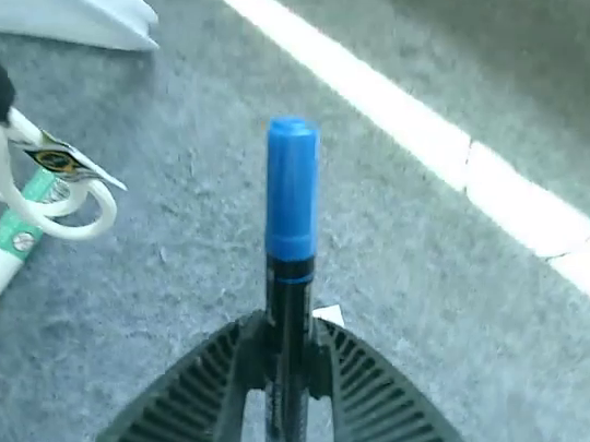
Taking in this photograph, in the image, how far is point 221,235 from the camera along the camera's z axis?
269 mm

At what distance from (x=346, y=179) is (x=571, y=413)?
17.9 centimetres

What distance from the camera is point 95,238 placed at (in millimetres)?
262

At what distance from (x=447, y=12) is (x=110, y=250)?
272 mm

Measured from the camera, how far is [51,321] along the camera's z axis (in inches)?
9.69

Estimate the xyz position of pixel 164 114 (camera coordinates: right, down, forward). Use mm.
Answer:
(-75, -62, 291)

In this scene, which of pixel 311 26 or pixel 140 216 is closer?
pixel 140 216

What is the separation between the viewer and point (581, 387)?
0.265 metres

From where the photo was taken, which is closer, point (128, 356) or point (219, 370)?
point (219, 370)

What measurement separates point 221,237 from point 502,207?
0.564 ft

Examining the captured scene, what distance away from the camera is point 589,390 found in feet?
0.872

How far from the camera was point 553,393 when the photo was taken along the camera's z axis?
26.2 cm

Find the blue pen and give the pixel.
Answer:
(292, 186)

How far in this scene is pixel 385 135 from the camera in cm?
30.6

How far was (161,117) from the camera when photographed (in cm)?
29.0

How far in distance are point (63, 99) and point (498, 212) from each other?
26.3 centimetres

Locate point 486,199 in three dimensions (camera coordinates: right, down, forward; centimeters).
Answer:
(11.9, -1.4, 30.1)

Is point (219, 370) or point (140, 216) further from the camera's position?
point (140, 216)
